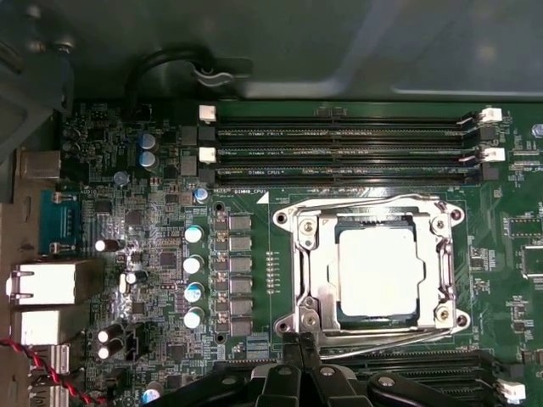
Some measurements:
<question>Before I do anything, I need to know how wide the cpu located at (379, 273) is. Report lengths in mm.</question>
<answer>44 mm</answer>
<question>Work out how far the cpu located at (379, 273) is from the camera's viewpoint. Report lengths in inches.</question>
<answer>Roughly 6.6 in.</answer>
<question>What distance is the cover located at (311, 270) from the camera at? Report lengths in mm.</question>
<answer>Its depth is about 168 mm.</answer>
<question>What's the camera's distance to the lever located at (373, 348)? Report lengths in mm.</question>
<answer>About 171 mm from the camera.</answer>
